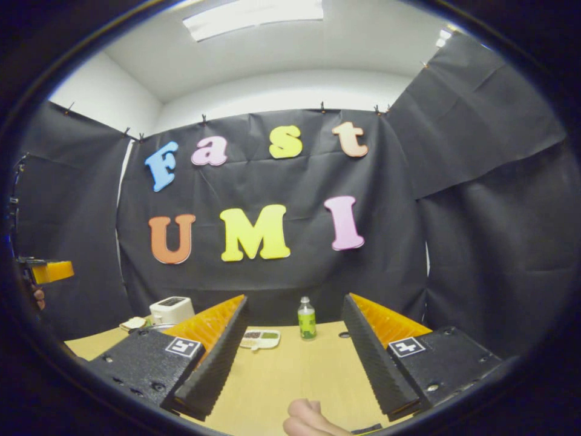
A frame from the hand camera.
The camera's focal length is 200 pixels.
Measure the small white dish at (259, 339) to the bottle at (305, 319), straight line. Use meters. Format: JSON

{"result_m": 0.208}

What's the depth to the bottle at (305, 319) (meters)? Format: JSON

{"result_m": 0.593}

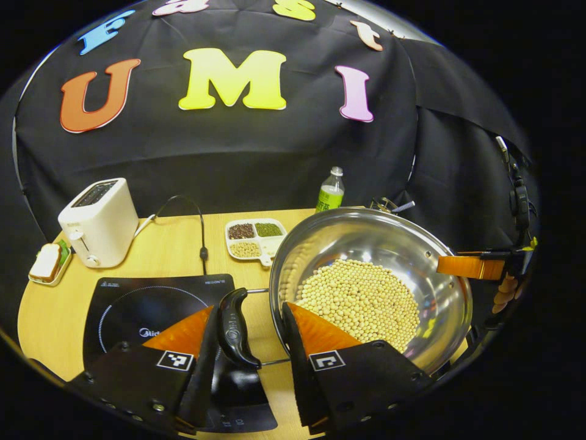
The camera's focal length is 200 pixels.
Measure the black cooktop at (143, 305) to the steel pot at (375, 287), straight line. Use meters. Format: JSON

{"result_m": 0.339}

What's the depth to the steel pot at (375, 287) (meters)? Format: JSON

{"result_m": 0.233}

